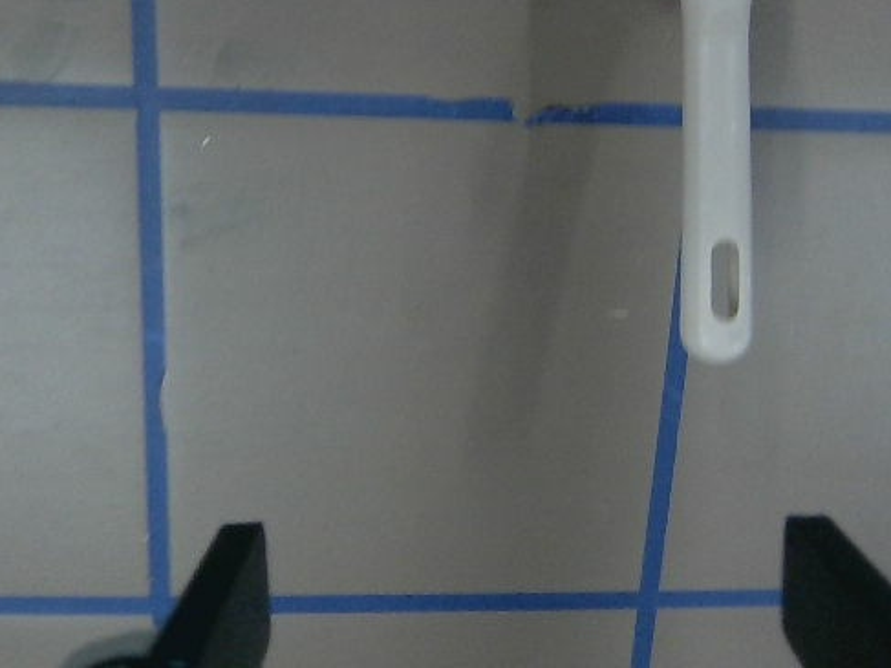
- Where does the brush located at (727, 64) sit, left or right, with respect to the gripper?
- right
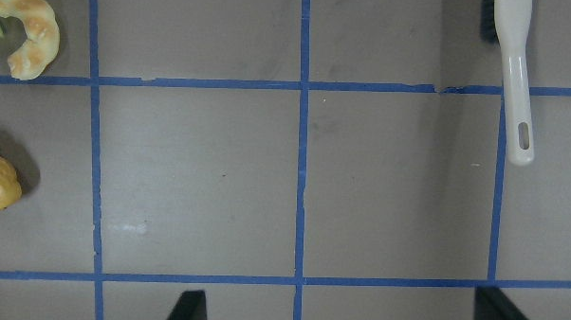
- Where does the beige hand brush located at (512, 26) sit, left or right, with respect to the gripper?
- right
